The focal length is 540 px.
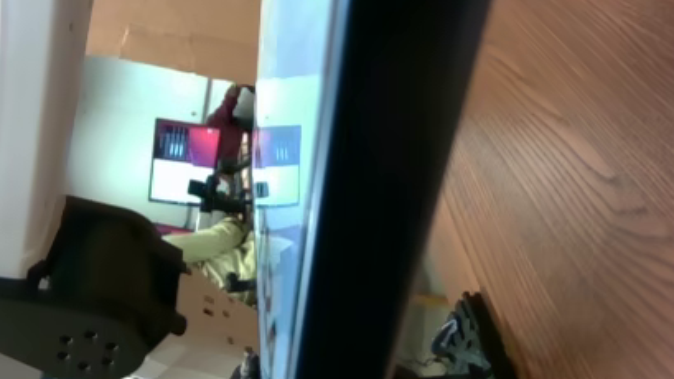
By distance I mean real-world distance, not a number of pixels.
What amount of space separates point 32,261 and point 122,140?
3898 mm

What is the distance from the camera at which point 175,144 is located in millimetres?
3498

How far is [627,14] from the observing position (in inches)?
17.84

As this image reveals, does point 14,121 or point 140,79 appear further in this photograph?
point 140,79

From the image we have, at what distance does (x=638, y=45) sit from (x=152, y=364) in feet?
1.410

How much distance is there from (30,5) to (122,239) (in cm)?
15.8

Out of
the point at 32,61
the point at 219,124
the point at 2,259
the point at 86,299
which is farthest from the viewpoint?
the point at 219,124

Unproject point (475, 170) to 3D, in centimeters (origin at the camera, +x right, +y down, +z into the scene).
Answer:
(16.1, -2.2, 64.1)

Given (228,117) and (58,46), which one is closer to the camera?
(58,46)

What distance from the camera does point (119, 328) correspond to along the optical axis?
0.926 feet

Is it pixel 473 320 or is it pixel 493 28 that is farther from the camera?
pixel 493 28

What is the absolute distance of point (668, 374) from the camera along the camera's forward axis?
0.367 m

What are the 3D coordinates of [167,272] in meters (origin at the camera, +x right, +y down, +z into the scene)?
(-0.110, 0.054, 0.337)

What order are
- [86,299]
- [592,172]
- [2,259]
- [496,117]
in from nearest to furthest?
[2,259] → [86,299] → [592,172] → [496,117]

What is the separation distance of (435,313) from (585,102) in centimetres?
31.0

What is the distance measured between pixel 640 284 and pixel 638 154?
0.098 m

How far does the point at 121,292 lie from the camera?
0.292 metres

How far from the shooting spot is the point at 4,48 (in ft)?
0.672

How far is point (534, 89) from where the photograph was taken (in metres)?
0.558

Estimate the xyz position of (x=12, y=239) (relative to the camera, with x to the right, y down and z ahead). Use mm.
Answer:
(-160, 25, 251)

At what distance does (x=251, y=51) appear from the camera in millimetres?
845

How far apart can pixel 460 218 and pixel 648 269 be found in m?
0.273

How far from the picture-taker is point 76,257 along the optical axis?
0.294 metres
